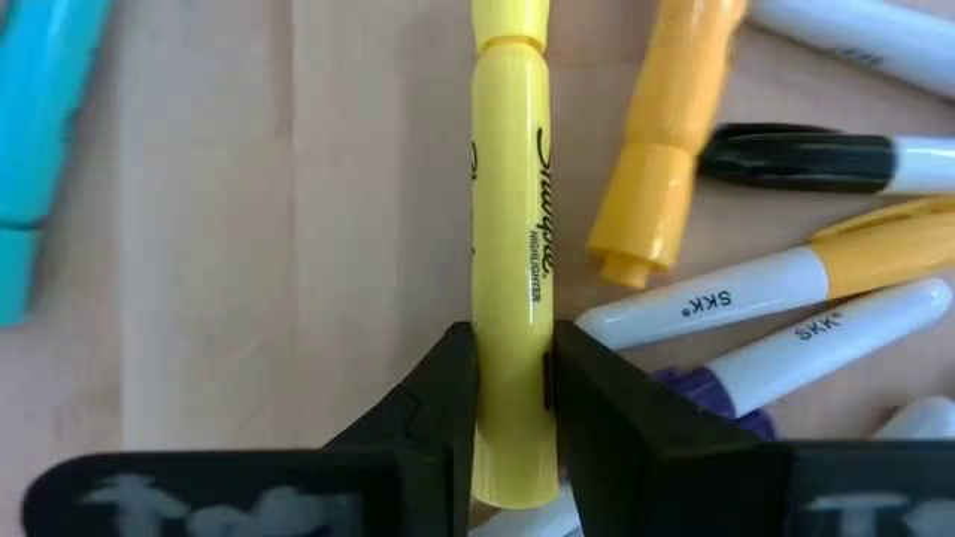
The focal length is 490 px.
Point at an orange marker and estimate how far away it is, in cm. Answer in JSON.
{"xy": [660, 142], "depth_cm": 8.9}
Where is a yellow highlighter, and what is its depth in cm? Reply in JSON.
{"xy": [511, 240], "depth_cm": 9.2}
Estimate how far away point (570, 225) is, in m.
0.10
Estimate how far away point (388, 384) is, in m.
0.10
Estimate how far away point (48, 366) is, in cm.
11.1
